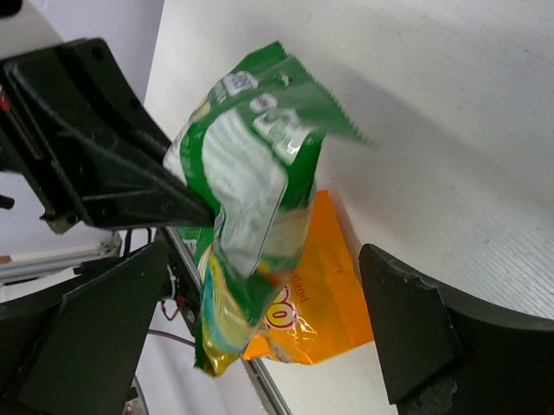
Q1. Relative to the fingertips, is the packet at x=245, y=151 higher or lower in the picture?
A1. higher

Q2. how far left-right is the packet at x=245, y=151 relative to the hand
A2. left: 0.6 centimetres

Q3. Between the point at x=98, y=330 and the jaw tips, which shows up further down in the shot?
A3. the point at x=98, y=330

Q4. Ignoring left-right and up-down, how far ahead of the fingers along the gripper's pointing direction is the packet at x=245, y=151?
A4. about 1.7 centimetres

